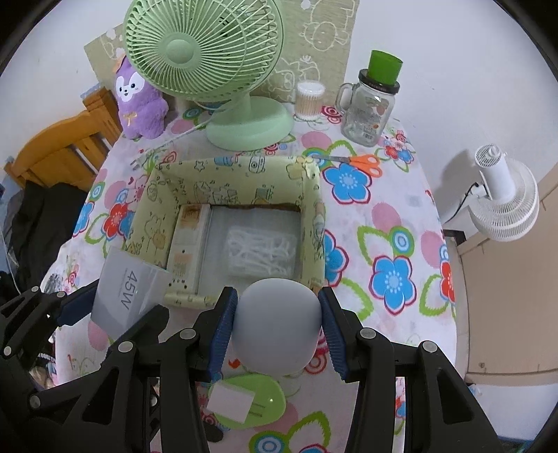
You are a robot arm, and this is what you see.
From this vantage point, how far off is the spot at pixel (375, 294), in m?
~0.255 m.

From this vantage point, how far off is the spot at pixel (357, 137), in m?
~0.348 m.

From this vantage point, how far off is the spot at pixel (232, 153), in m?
~0.352 m.

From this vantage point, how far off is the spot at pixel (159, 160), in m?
~0.352 m.

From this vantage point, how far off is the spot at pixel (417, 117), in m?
~0.407 m.

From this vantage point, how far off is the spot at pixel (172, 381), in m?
~0.050 m.

